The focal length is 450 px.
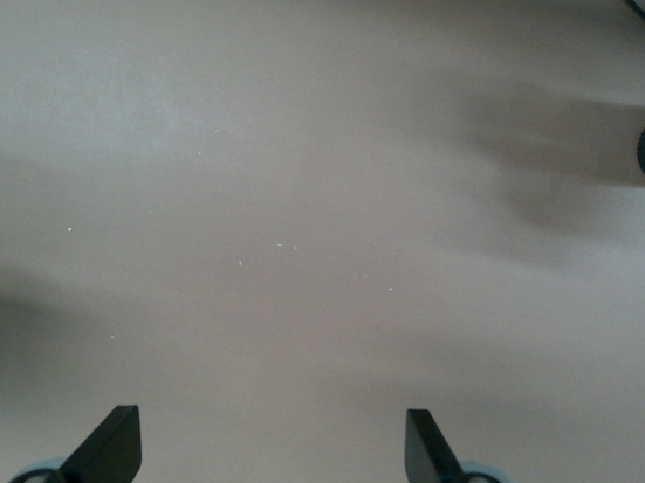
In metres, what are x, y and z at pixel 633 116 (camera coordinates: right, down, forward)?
(0.378, -0.152, 0.563)

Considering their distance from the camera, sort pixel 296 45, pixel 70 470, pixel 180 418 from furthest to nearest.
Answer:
1. pixel 180 418
2. pixel 296 45
3. pixel 70 470

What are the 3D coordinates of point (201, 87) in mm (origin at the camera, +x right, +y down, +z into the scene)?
(-146, -187, 548)

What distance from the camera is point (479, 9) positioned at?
549 millimetres

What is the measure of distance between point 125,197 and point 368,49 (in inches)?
13.64

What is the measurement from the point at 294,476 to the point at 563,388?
372 mm

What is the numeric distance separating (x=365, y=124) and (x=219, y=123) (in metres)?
0.18

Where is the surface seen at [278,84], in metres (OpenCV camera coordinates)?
(-0.054, -0.189, 0.550)

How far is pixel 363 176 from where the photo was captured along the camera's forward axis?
562 millimetres

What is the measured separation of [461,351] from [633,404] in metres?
0.24

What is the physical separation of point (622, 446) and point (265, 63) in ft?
2.21

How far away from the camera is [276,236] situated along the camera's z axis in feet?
1.85

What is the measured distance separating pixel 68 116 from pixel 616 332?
742mm

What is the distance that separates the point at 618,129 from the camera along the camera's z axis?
1.851 feet

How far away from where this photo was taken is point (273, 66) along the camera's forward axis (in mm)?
548

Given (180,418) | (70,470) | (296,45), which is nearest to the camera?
(70,470)

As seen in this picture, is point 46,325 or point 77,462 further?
point 46,325

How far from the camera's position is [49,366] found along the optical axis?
57.2 centimetres

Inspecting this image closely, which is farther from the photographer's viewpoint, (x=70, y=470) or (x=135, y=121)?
(x=135, y=121)

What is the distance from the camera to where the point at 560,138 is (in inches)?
22.20

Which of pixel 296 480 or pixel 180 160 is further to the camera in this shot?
pixel 296 480

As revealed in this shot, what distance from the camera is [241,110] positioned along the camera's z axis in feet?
1.81

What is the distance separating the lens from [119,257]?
22.16 inches
